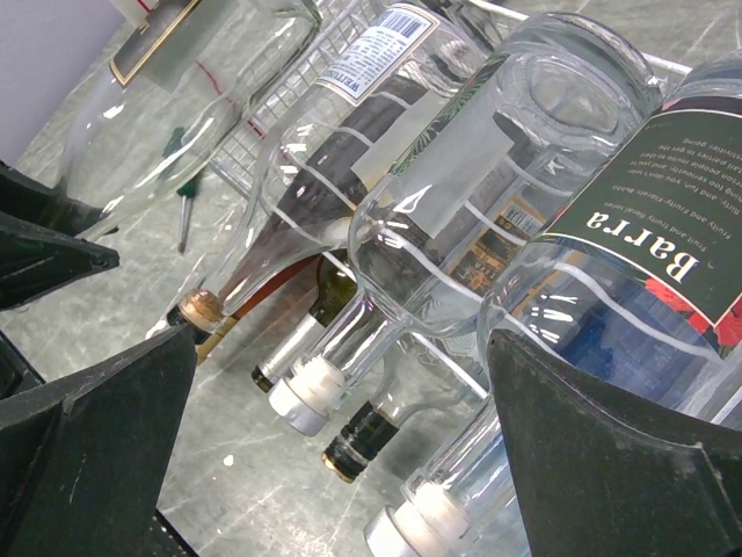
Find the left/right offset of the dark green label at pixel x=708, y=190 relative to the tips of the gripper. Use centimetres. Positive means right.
+12.3
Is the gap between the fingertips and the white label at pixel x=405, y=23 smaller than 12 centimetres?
no
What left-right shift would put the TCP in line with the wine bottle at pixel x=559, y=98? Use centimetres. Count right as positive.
+10.0
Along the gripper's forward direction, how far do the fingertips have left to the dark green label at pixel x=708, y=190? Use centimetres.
4.8
